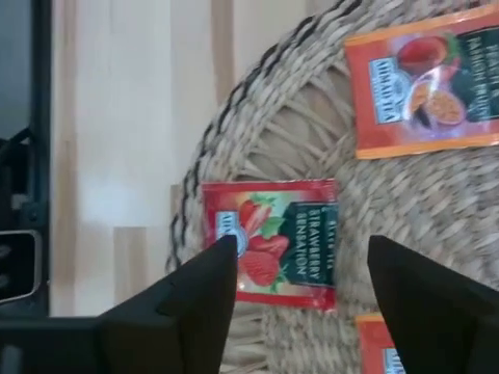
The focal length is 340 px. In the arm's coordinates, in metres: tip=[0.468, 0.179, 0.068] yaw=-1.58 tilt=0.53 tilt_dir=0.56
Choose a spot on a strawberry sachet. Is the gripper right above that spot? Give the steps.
Strawberry sachet: at (276, 255)
Where the gripper would land: (328, 235)
Offset right in the picture ~ -0.027 m
Offset up in the picture ~ -0.010 m
Picture right, in the arm's axes = (cos(yaw), sin(yaw)) = (cos(-1.58), sin(-1.58)) = (-0.009, -1.000)
Picture up, in the arm's axes = (-sin(yaw), cos(yaw)) = (1.000, -0.009)
Move = offset right * picture right + offset up * picture up = -0.027 * (-0.009, -1.000) + (-0.010) * (1.000, -0.009) = (-0.010, 0.027) m
New position = tip + move = (0.468, 0.179) + (-0.010, 0.027) = (0.458, 0.206) m
Distance to move = sqrt((-0.010)**2 + 0.027**2) = 0.029 m
Lined up (within 0.02 m)? 0.029 >= 0.02, so no
